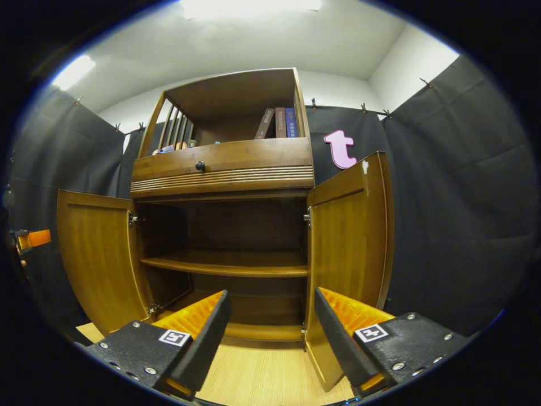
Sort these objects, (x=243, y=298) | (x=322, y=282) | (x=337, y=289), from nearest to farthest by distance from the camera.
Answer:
(x=337, y=289), (x=322, y=282), (x=243, y=298)

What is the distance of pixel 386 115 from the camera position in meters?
1.05

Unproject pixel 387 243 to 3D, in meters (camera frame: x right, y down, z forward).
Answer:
(0.111, 0.042, 0.140)

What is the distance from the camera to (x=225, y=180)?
1.475 feet

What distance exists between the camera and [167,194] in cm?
45.4

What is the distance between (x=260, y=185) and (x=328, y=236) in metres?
0.22

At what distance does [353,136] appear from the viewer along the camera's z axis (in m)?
1.03

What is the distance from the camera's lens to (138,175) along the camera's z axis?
47.1cm

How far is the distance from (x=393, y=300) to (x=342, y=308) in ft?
4.10

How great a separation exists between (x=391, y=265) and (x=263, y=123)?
750mm

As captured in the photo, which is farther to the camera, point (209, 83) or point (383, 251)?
point (209, 83)

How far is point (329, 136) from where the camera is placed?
3.350ft

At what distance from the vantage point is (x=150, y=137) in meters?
0.55

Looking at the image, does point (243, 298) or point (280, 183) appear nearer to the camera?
point (280, 183)

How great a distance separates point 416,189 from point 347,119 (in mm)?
703

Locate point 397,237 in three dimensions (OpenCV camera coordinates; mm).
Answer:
(794, 235, 904)

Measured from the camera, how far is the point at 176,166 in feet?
1.53

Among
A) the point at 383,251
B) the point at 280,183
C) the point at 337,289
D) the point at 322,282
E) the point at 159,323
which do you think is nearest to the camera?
the point at 159,323

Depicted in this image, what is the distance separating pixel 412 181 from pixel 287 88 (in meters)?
0.93

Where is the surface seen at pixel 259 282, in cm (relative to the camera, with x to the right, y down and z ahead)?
(-5.5, 46.0, 83.5)

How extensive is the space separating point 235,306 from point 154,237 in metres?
0.51

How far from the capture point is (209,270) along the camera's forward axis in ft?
1.51

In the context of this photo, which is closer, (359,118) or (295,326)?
(295,326)
